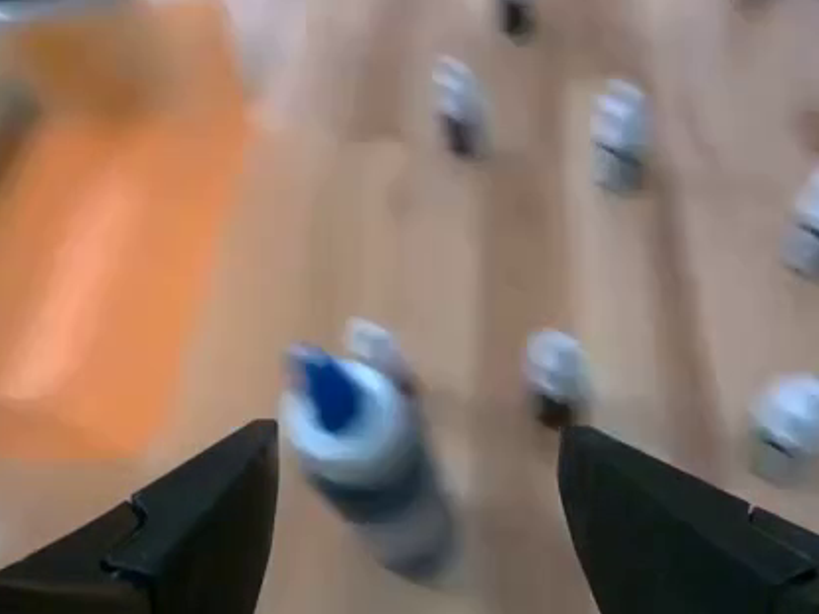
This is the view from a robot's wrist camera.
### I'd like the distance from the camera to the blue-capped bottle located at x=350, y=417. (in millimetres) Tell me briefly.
I'd say 150 mm.

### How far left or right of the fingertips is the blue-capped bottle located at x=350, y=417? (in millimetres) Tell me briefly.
Approximately 16 mm left.

